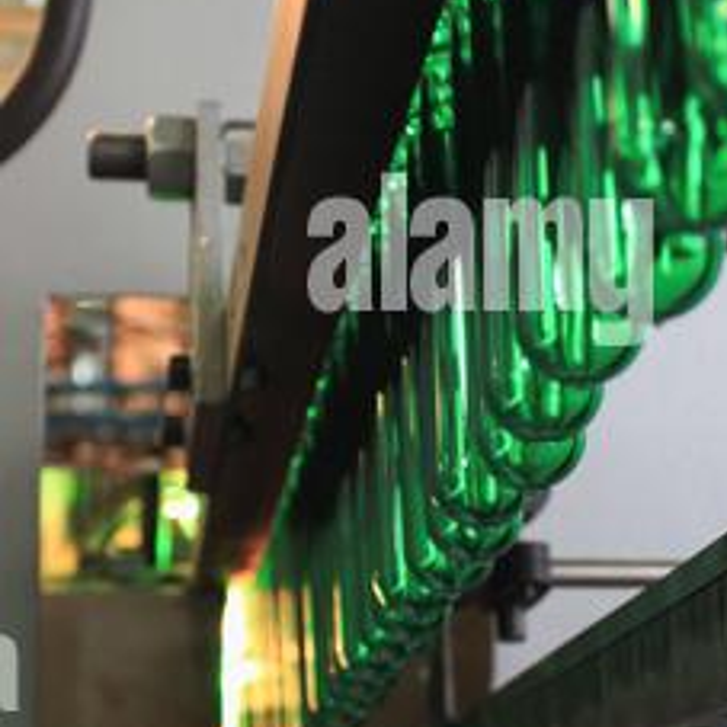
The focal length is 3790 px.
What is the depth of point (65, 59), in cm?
154.2
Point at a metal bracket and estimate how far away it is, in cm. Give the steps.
Pixel: (206, 190)
Endpoints: (177, 116), (206, 488)
Apparent span = sqrt((206 - 177)^2 + (488 - 116)^2) = 373 px
Actual span ≈ 11.7 cm
Distance = focal length * actual span / apparent span = 3790 * 11.7 / 373 = 118.9 cm
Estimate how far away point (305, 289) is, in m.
1.017
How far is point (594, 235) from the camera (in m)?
0.831
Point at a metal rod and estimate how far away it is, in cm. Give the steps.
Pixel: (606, 574)
Endpoints: (552, 574), (674, 568)
Apparent span = sqrt((674 - 552)^2 + (574 - 568)^2) = 122 px
Actual span ≈ 4.6 cm
Distance = focal length * actual span / apparent span = 3790 * 4.6 / 122 = 142.9 cm
